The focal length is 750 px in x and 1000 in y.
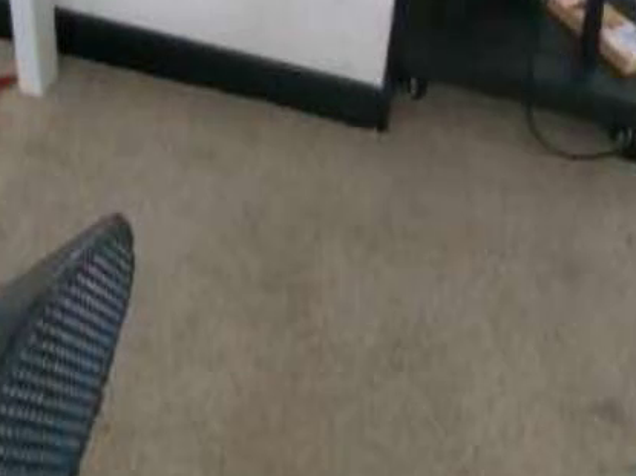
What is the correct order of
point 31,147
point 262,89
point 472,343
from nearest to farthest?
point 472,343 < point 31,147 < point 262,89

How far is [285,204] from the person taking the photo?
2.863ft

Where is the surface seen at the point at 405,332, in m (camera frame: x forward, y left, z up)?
(0.769, -0.093, -0.073)

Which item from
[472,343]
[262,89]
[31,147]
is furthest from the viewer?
[262,89]

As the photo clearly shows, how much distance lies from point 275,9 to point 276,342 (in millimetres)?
355

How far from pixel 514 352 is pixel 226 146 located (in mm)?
392

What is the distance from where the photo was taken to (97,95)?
957 millimetres

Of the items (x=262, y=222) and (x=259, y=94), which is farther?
(x=259, y=94)

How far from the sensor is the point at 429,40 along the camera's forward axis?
1022 millimetres

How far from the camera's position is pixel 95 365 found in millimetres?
111

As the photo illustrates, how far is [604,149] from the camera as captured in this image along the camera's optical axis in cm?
104.9

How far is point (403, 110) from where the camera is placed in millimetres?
1033

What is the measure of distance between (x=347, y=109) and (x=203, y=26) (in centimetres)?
20.3

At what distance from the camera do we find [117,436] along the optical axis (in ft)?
2.13

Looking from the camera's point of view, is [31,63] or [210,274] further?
[31,63]

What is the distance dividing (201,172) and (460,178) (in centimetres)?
32.6

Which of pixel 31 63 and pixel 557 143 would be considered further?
pixel 557 143

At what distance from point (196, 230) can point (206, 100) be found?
0.667 feet

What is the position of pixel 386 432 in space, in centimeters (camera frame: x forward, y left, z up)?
(68.7, -6.6, -13.2)

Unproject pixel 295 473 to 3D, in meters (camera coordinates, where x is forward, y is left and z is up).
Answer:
(0.648, 0.016, -0.149)

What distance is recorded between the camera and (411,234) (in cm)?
86.7

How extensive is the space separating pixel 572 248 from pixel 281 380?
0.40 meters

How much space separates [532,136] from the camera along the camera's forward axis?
104.4 centimetres
